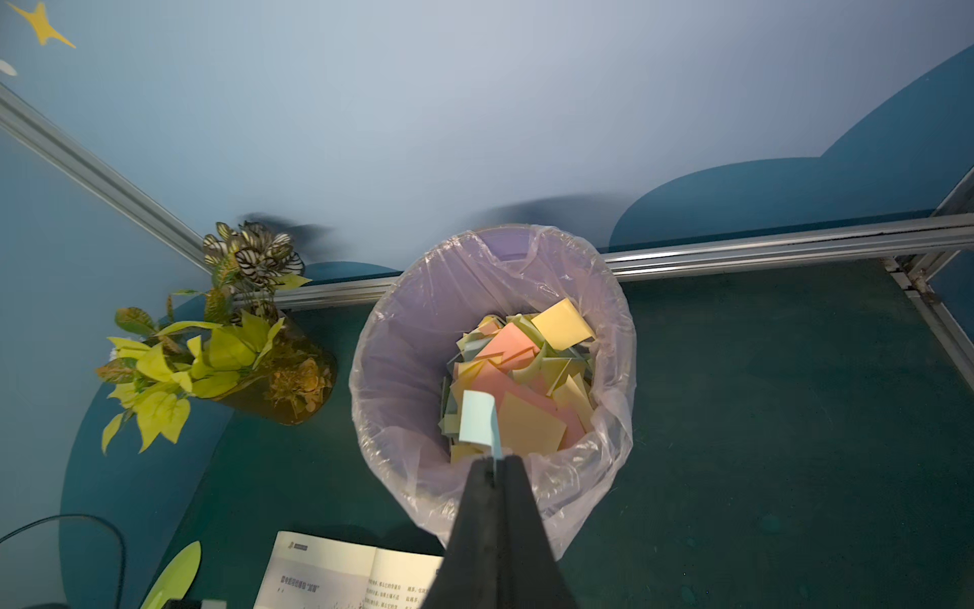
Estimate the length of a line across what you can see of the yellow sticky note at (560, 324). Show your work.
Physical size: about 5.1 cm
Edges: (548, 308), (575, 344)
Apparent size = sqrt((575 - 548)^2 + (344 - 308)^2) = 45 px
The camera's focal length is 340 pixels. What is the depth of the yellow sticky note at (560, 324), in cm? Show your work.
Distance = focal length * physical size / apparent size = 340 * 5.1 / 45 = 38.5 cm
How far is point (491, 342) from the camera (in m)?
0.412
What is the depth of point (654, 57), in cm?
34.3
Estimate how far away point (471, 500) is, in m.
0.079
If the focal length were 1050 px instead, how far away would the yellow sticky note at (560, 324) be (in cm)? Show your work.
Distance = focal length * physical size / apparent size = 1050 * 5.1 / 45 = 119.0 cm
